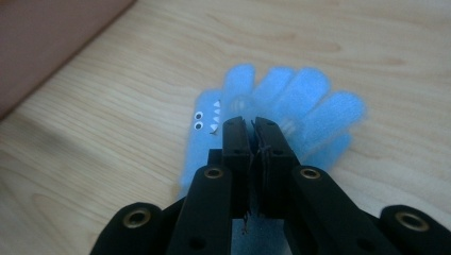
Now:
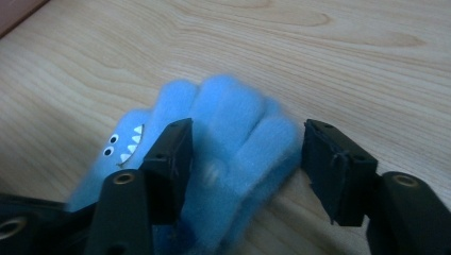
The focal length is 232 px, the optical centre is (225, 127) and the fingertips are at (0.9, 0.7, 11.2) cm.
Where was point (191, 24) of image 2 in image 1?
[237, 52]
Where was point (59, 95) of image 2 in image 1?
[137, 109]
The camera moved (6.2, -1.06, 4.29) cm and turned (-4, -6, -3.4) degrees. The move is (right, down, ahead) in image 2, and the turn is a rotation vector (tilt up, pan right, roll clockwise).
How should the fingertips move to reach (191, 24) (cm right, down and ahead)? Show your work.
Same point in image 1: (237, 52)
Lens distortion: small
Corrected for the turn = (237, 52) rotated by (4, 6, 3.4) degrees = (267, 34)
Parallax in x = 267 - 191 = 76 px
Pixels from centre = 267 - 225 = 42 px
Depth = (focal length × move right - pixels from centre × move ahead) / parallax = (232 × 6.2 - 42 × 4.29) / 76 = (1438.4 - 180.18) / 76 = 1258.22 / 76 = 16.6 cm
Right of the camera = (x - centre x) × depth / focal length = (191 - 225) × 16.6 / 232 = -2.4 cm
Down from the camera = (y - centre y) × depth / focal length = (24 - 127) × 16.6 / 232 = -7.4 cm
Offset = (right, down, depth) - fingertips = (-2.4, -7.4, 16.6) - (0.9, 0.7, 11.2) = (-3.3, -8.1, 5.4) cm
Between the fingers? no
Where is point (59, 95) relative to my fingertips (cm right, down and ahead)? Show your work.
Same point in image 1: (137, 109)
Lens distortion: small
Corrected for the turn = (137, 109) rotated by (4, 6, 3.4) degrees = (165, 89)
Parallax in x = 165 - 59 = 106 px
Pixels from centre = 165 - 225 = -60 px
Depth = (focal length × move right - pixels from centre × move ahead) / parallax = (232 × 6.2 - (-60) × 4.29) / 106 = (1438.4 - (-257.4)) / 106 = 1695.8 / 106 = 16.0 cm
Right of the camera ≈ -11.6 cm
Down from the camera ≈ -2.2 cm
Offset = (right, down, depth) - fingertips = (-11.6, -2.2, 16.0) - (0.9, 0.7, 11.2) = (-12.5, -2.9, 4.8) cm
Between the fingers? no
